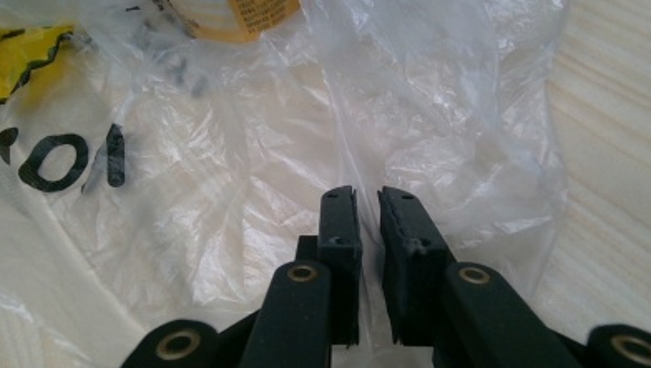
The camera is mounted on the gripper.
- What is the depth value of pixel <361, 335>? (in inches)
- 3.4 inches
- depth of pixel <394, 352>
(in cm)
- 8.5 centimetres
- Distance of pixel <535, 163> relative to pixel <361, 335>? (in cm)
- 6.7 centimetres
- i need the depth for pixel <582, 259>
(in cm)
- 10.9 centimetres
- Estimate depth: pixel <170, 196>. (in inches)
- 4.6 inches
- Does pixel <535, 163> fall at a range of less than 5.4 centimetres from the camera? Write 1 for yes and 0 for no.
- 0
